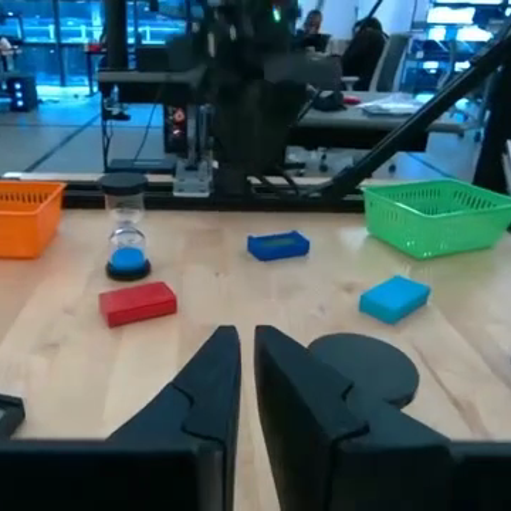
Q1. To crop away whatever lies beyond the blue plug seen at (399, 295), on the side opposite the black round cap seen at (125, 183), which edge of the image would you trim, right or left?
A1. right

Q2. Suppose the image is a map with north at the bottom. Is the black round cap seen at (125, 183) north of the blue plug?
A2. no

Q3. Along the image's horizontal, which way should someone push the blue plug to move it toward the black round cap seen at (125, 183), left or right?
A3. left

